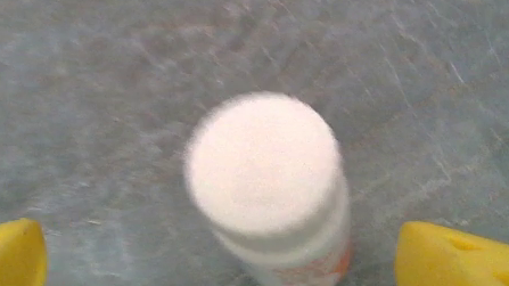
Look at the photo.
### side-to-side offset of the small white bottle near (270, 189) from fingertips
Right: 1.2 centimetres

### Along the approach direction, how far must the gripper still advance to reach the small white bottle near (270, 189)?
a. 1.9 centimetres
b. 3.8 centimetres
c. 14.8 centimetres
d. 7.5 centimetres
a.

